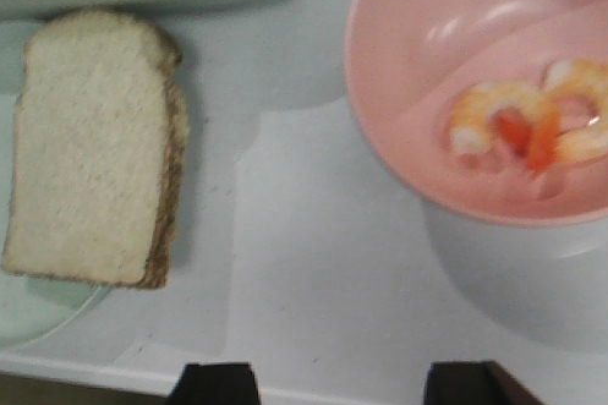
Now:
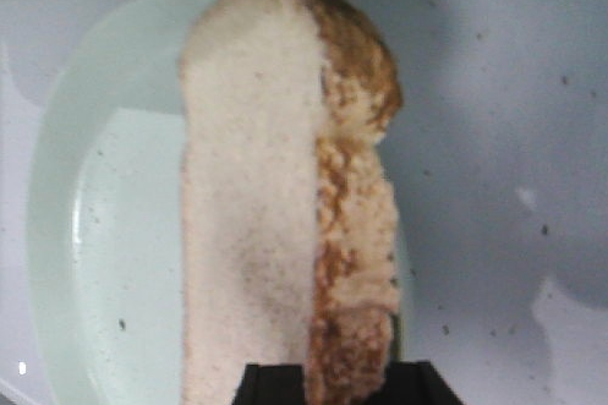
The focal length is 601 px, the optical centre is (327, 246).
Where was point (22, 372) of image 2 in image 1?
out of view
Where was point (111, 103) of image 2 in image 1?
out of view
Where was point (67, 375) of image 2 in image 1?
out of view
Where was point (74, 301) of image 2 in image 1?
out of view
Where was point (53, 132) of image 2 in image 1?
out of view
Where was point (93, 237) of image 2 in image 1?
out of view
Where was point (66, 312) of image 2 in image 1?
out of view
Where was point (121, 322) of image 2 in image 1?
out of view
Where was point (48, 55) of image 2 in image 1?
out of view
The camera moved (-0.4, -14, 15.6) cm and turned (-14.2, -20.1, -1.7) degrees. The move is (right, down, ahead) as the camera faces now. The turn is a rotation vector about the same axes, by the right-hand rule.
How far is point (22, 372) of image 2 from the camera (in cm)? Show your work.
In image 1: out of view, so can't triangulate
Depth ~ 31.9 cm
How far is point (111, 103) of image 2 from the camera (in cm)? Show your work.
In image 1: out of view, so can't triangulate
Depth ~ 23.2 cm
